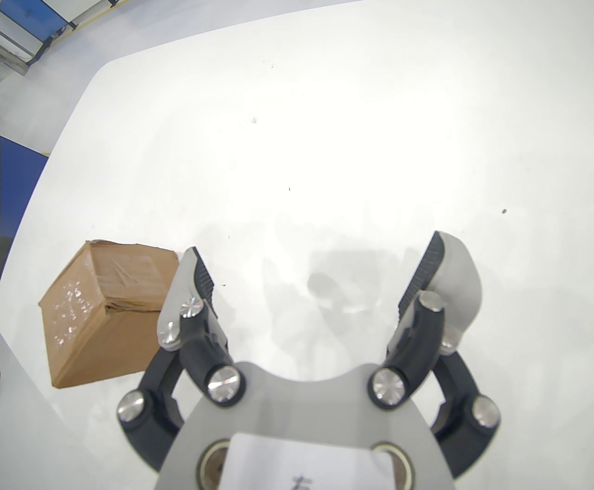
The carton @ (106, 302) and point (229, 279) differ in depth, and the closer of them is the carton @ (106, 302).
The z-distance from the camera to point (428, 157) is 18.4 centimeters.
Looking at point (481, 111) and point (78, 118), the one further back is point (78, 118).
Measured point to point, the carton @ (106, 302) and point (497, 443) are 26.7 centimeters apart.
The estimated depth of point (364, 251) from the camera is 18.0 centimeters.
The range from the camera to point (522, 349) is 13.2 centimeters.
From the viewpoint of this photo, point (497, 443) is 12.2 centimeters away.
